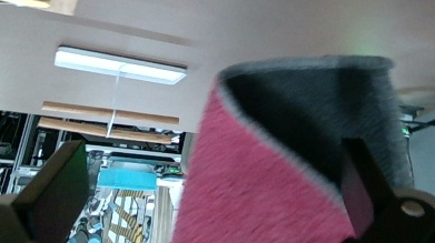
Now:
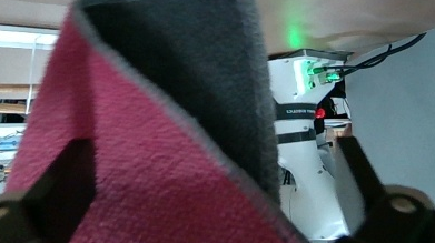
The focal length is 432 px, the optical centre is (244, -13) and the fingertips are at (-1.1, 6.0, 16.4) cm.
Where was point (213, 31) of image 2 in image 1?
[347, 101]
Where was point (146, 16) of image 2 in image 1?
[282, 84]
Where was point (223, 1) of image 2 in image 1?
[357, 76]
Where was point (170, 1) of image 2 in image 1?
[305, 72]
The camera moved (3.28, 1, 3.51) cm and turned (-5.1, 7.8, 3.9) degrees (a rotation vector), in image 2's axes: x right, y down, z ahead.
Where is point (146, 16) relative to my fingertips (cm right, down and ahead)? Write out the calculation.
Match in image 1: (282, 84)
Lens distortion: small
With the camera's turn undone = (282, 84) rotated by (5.1, -7.8, -3.9) degrees = (228, 43)
Disparity in x = 228 − 146 = 82 px
Pixels from centre = 228 − 244 = -16 px
Depth = (focal length × move right − pixels from centre × move ahead) / disparity = (432 × 3.28 − (-16) × 3.51) / 82 = (1416.96 − (-56.16)) / 82 = 1473.12 / 82 = 18.0 cm
Right of the camera = (x − centre x) × depth / focal length = (146 − 244) × 18.0 / 432 = -4.1 cm
Down from the camera = (y − centre y) × depth / focal length = (16 − (-13)) × 18.0 / 432 = 1.2 cm
Offset = (right, down, depth) − fingertips = (-4.1, 1.2, 18.0) − (-1.1, 6.0, 16.4) = (-3.0, -4.8, 1.6) cm
Would the fingertips close on that exact spot? no
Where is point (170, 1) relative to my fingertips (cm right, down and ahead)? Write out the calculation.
Match in image 1: (305, 72)
Lens distortion: small
With the camera's turn undone = (305, 72) rotated by (5.1, -7.8, -3.9) degrees = (250, 30)
Disparity in x = 250 − 170 = 80 px
Pixels from centre = 250 − 244 = 6 px
Depth = (focal length × move right − pixels from centre × move ahead) / disparity = (432 × 3.28 − 6 × 3.51) / 80 = (1416.96 − 21.06) / 80 = 1395.9 / 80 = 17.4 cm
Right of the camera = (x − centre x) × depth / focal length = (170 − 244) × 17.4 / 432 = -3.0 cm
Down from the camera = (y − centre y) × depth / focal length = (1 − (-13)) × 17.4 / 432 = 0.6 cm
Offset = (right, down, depth) − fingertips = (-3.0, 0.6, 17.4) − (-1.1, 6.0, 16.4) = (-1.9, -5.4, 1.0) cm
Would the fingertips close on that exact spot? no
